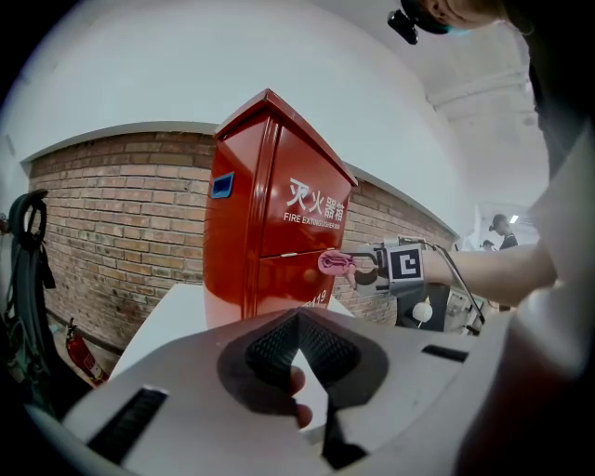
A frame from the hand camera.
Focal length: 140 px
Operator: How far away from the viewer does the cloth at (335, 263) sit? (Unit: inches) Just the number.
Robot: 11.6
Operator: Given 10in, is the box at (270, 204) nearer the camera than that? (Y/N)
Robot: Y
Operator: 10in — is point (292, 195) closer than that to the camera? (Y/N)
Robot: Y
